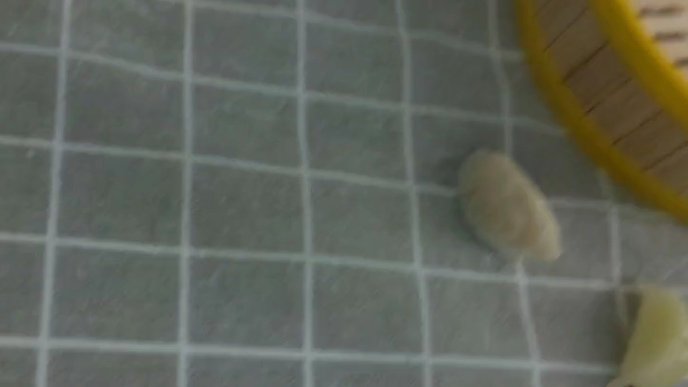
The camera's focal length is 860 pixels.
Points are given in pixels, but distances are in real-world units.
1. Please compute the straight-line distance between the spot at <263, 269> and the spot at <481, 64>.
It comes to 15.3 centimeters.
2. Is the spot at <481, 64> nearer than 70 centimeters to the camera or not? Answer yes or no.
Yes
3. If I'm looking through this camera, how far away is the spot at <344, 80>?
38.4 centimeters, roughly.
4. ok so the spot at <263, 269> and the spot at <603, 215>, which one is further away from the camera in this shot
My answer is the spot at <603, 215>.
